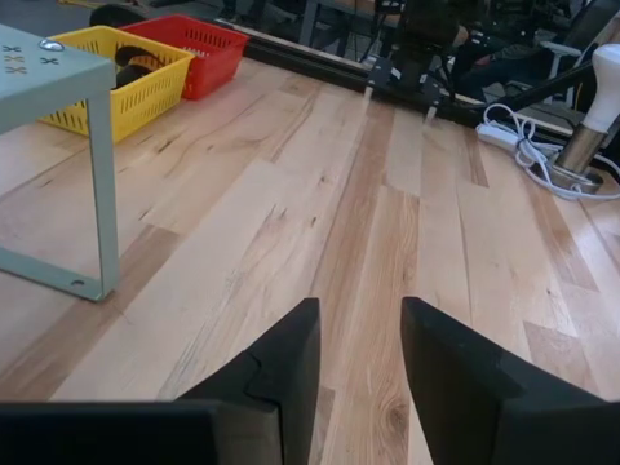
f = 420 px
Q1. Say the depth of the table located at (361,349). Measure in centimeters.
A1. about 26.6 centimeters

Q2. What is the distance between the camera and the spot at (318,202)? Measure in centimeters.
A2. about 39.4 centimeters

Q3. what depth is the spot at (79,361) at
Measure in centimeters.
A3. about 22.1 centimeters

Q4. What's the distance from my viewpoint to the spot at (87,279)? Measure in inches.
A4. about 10.4 inches

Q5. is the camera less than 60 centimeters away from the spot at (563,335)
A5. yes

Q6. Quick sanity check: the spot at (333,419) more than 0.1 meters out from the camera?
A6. yes

